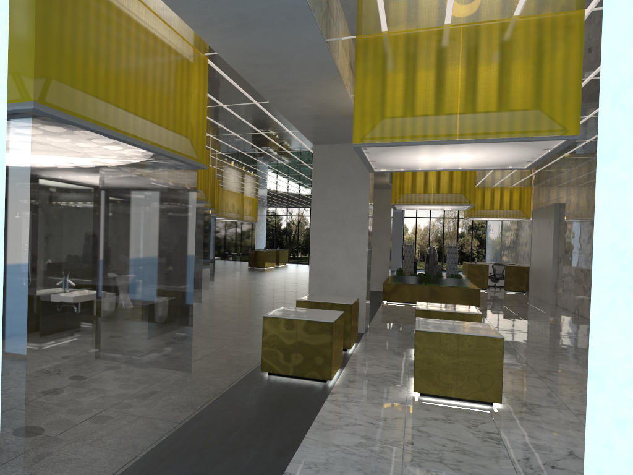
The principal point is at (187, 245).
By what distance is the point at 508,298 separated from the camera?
26.0 m

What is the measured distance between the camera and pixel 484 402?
8.51 metres

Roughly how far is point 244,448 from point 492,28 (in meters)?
7.00

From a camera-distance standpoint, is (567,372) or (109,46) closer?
(109,46)

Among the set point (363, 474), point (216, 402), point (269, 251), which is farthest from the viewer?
point (269, 251)

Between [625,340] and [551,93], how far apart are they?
8809 millimetres

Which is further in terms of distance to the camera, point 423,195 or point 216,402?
point 423,195

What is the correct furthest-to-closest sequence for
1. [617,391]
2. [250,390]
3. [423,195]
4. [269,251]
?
1. [269,251]
2. [423,195]
3. [250,390]
4. [617,391]

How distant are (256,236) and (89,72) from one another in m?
47.3

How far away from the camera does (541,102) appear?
757cm

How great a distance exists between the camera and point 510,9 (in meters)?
7.39

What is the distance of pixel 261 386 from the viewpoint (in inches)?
362

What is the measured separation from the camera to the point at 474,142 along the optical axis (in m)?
7.93

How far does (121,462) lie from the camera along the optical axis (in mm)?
5982

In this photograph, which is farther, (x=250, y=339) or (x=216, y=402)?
(x=250, y=339)

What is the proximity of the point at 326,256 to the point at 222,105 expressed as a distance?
5.33 meters

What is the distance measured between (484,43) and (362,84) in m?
1.78

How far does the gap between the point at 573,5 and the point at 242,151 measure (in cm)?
1376

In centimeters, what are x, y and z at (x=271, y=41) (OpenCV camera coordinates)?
(118, -287, 744)

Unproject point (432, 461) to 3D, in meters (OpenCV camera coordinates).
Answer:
(2.89, 2.57, 6.27)

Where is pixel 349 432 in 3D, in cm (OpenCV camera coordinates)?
(218, 253, 716)

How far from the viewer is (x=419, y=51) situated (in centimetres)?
821

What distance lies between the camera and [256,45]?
7.60m
